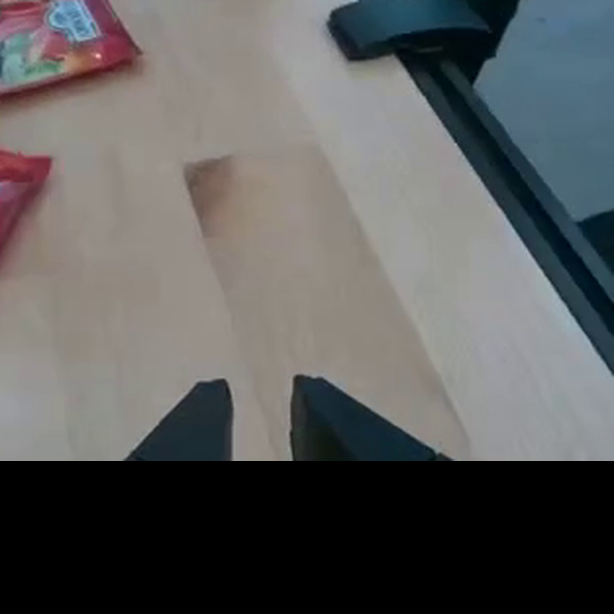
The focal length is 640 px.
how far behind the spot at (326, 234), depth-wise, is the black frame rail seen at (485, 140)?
34 mm.
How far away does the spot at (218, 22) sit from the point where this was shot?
250 mm.
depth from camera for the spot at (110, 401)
147 mm.
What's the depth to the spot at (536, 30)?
1600 mm.
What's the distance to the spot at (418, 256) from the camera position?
189 mm.
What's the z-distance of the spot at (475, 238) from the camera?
195 mm.
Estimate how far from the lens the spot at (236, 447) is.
145 mm.
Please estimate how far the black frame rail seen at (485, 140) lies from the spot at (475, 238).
43 mm.
